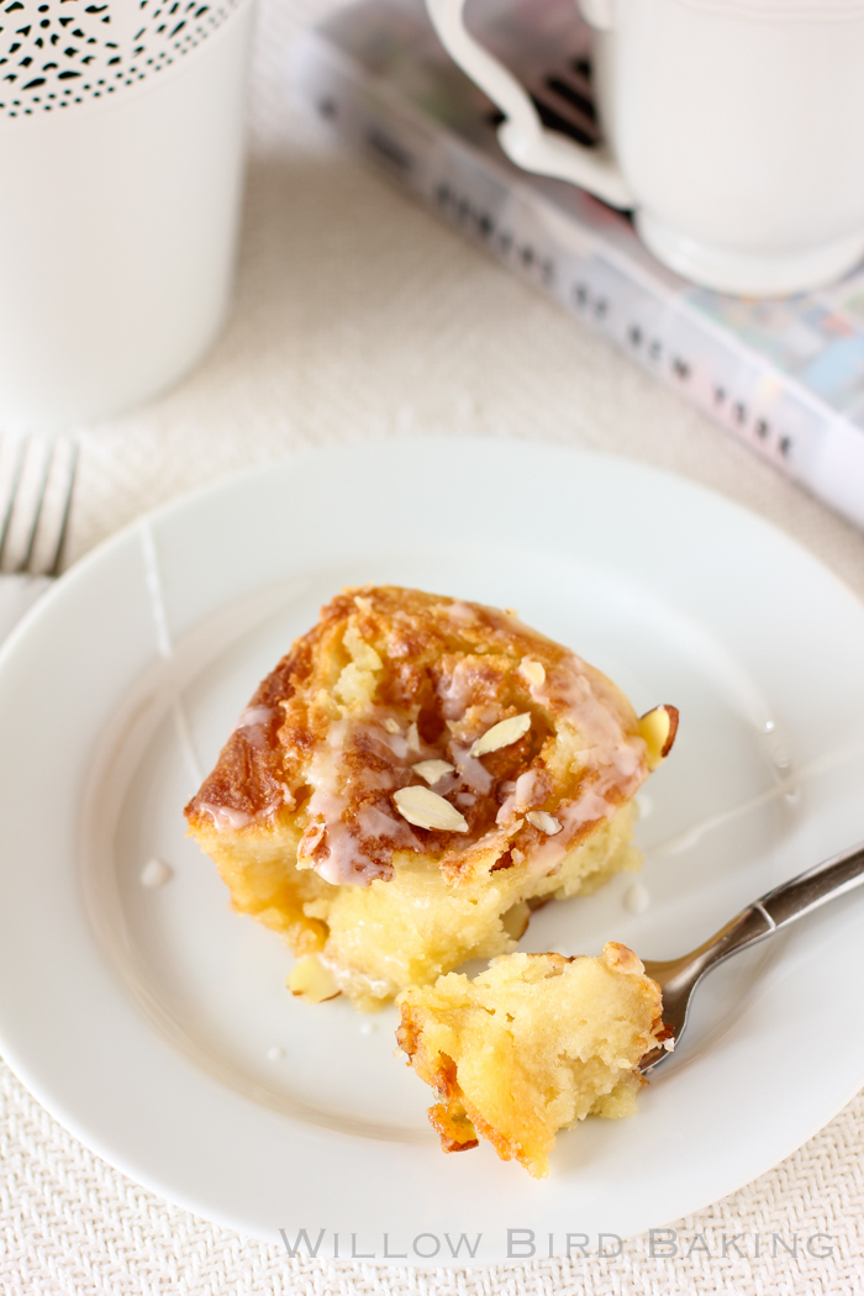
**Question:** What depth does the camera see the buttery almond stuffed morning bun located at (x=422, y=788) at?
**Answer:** approximately 32.4 cm

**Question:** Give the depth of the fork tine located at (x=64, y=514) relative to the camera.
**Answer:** approximately 40.7 cm

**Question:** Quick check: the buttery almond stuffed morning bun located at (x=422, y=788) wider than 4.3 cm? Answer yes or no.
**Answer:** yes

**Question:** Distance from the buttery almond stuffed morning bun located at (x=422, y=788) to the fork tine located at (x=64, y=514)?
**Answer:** approximately 12.5 cm

